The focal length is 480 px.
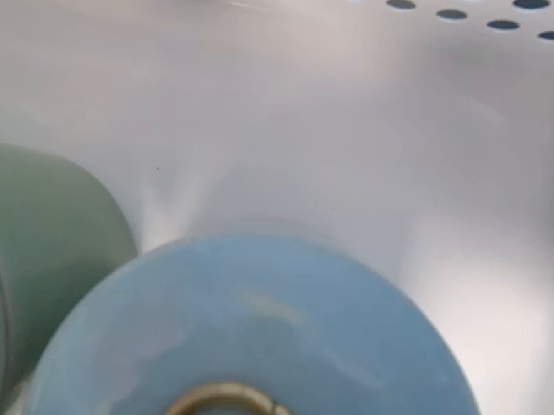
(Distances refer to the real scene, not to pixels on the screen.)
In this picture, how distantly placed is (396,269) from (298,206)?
3.9 cm

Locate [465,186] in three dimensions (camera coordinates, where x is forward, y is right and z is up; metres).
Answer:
(0.164, 0.062, 0.007)

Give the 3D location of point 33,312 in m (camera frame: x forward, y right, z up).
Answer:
(0.088, -0.047, -0.019)

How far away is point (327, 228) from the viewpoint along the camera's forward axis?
165 millimetres

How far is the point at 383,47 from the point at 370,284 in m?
0.108

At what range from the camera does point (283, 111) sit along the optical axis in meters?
0.163

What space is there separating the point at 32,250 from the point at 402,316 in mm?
71

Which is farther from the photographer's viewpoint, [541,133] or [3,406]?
[541,133]

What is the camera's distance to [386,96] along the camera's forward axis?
163 millimetres

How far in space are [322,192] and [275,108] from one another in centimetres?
3.1

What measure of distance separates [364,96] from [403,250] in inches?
1.97

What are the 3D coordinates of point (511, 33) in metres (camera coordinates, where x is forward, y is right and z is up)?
(0.140, 0.065, 0.045)

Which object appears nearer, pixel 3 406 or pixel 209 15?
pixel 3 406

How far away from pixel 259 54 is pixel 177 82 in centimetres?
3.0

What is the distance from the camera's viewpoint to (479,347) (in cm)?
16.6

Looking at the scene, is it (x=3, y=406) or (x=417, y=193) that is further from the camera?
(x=417, y=193)

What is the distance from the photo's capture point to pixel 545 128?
16.4 cm

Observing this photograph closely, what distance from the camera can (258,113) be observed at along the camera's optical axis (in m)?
0.163

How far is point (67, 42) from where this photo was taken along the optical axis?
16.3 centimetres

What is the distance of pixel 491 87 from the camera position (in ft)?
0.535

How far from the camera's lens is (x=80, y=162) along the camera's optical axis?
163 millimetres
